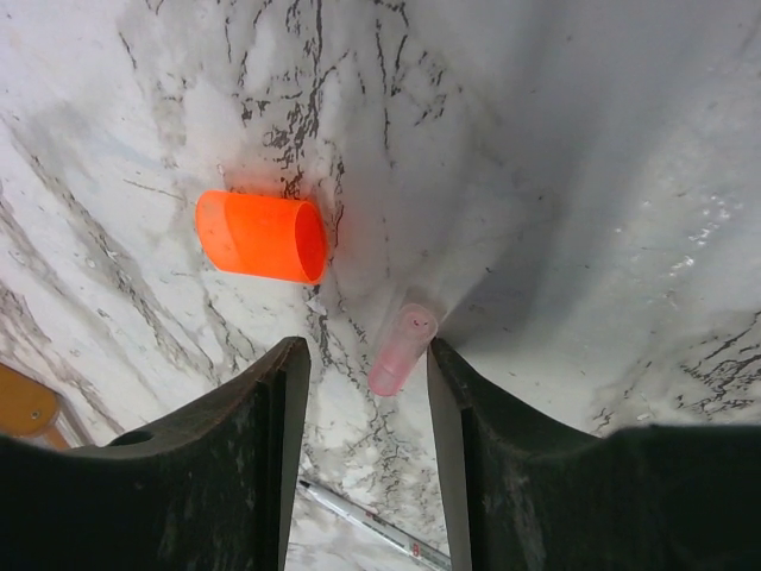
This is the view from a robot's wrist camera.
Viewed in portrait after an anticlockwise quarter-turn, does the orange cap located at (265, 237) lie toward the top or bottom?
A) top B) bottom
B) bottom
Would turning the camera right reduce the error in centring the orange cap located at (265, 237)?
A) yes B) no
B) no
